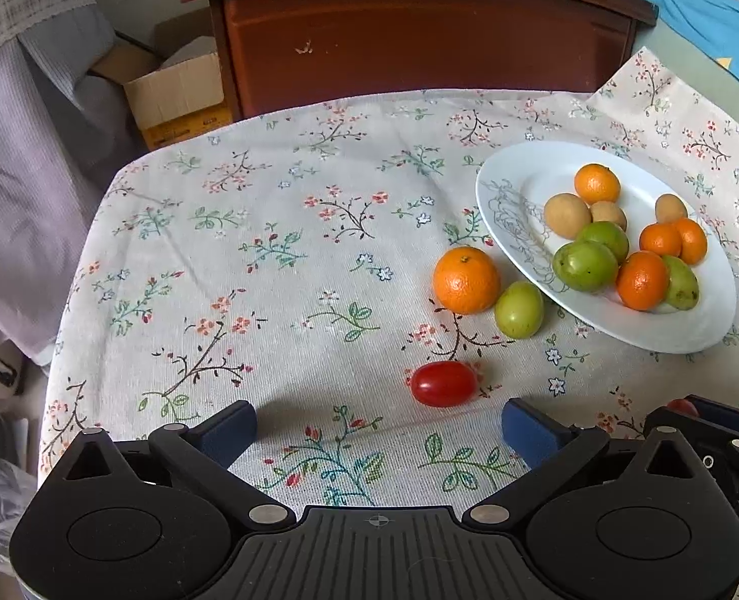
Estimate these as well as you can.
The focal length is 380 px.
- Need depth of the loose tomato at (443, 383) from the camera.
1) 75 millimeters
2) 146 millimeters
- 2
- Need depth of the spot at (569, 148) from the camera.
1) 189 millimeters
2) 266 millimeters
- 2
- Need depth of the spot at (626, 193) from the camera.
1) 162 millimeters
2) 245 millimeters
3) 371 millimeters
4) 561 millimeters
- 2
